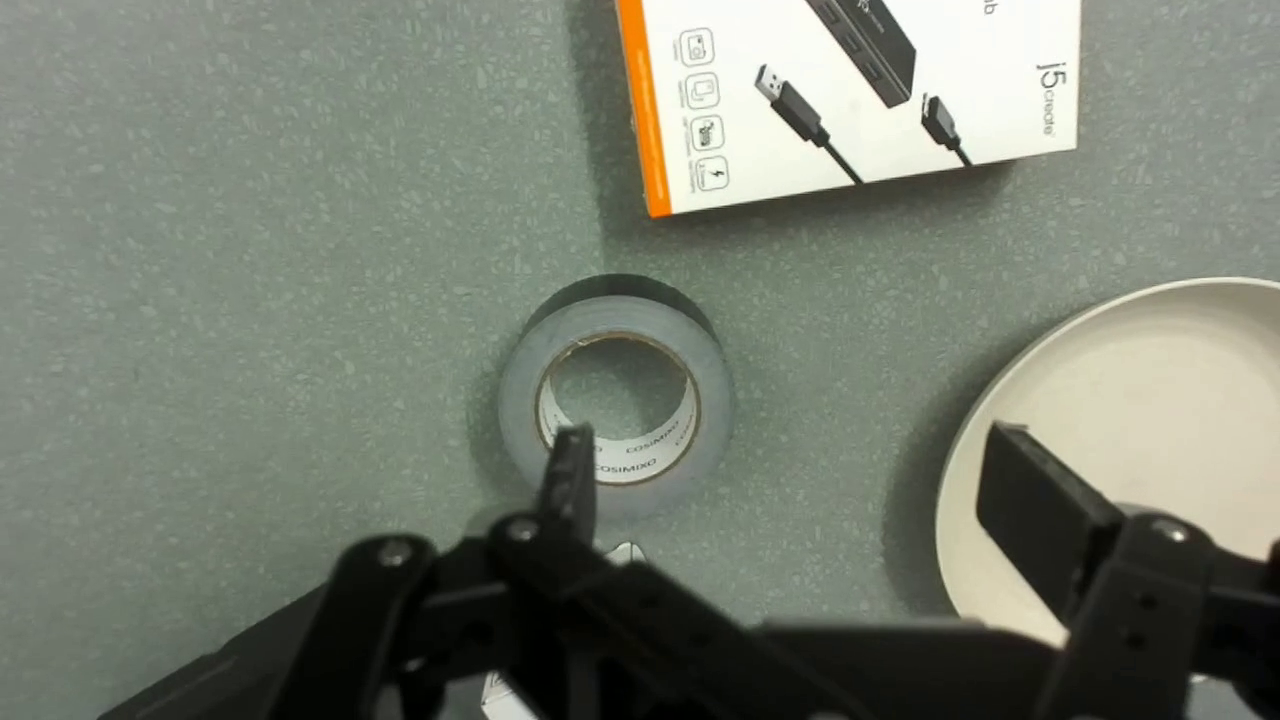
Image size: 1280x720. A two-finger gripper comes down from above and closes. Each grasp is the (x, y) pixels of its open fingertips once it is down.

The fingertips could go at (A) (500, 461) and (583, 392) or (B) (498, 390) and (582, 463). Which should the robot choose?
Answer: A

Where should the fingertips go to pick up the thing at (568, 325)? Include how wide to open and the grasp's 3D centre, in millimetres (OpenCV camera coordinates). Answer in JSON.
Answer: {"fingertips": [[668, 390], [747, 393]], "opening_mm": 42, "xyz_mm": [34, 15, 389]}

